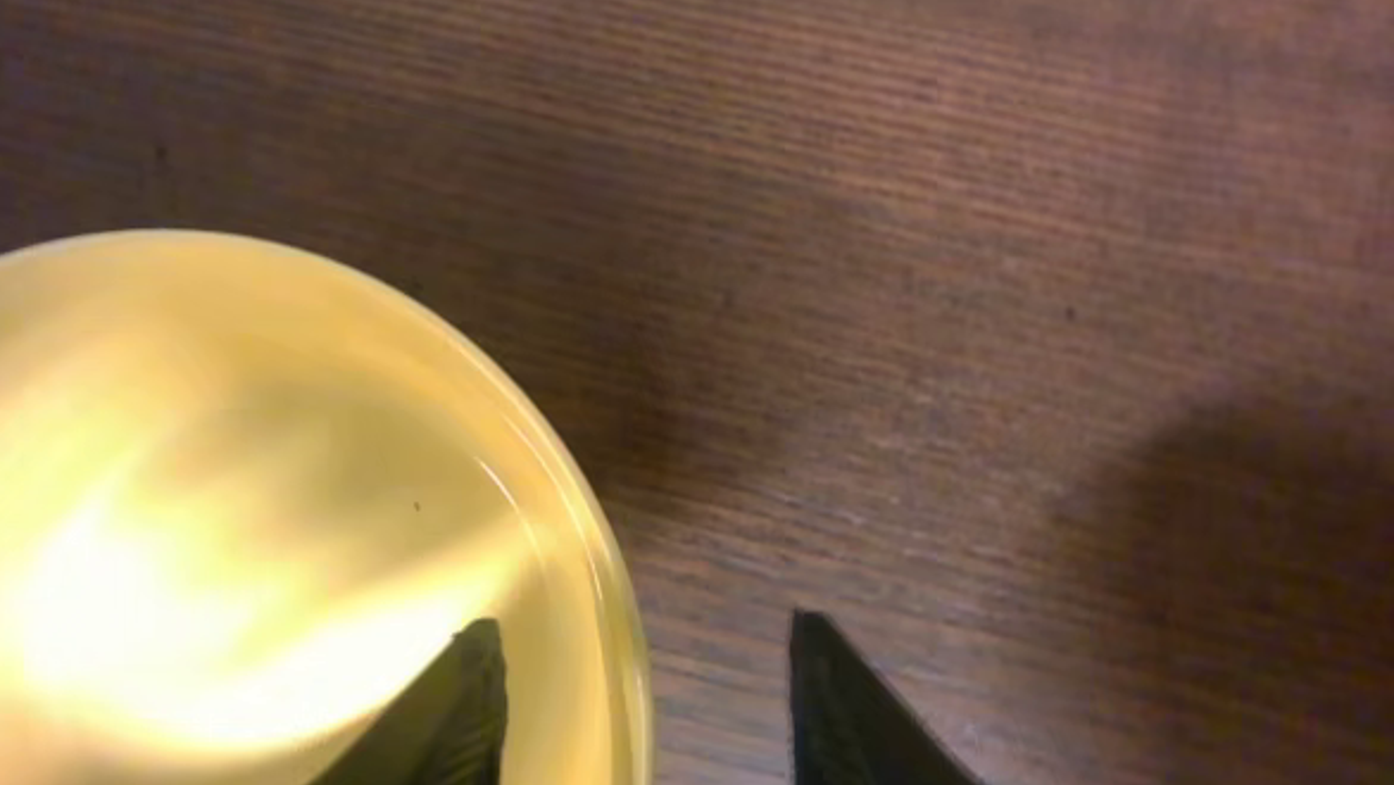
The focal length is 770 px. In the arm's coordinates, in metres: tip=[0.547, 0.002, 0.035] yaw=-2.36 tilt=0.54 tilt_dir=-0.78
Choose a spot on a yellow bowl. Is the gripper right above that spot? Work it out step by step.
Yellow bowl: pixel (222, 479)
Going straight down, the gripper lands at: (626, 606)
Offset right in the image ≈ -0.068 m
Offset up in the image ≈ 0.021 m
Image right, in the arm's axes = (cos(yaw), sin(yaw)) = (cos(-2.36), sin(-2.36)) = (-0.710, -0.704)
Image up, in the arm's axes = (-sin(yaw), cos(yaw)) = (0.704, -0.710)
Move = offset right × image right + offset up × image up = -0.068 × (-0.710, -0.704) + 0.021 × (0.704, -0.710) = (0.063, 0.033) m
Goal = tip + move = (0.547, 0.002) + (0.063, 0.033) = (0.610, 0.035) m
Distance to move = √(0.063² + 0.033²) = 0.071 m
Lined up (within 0.02 m)? 0.071 ≥ 0.02, so no
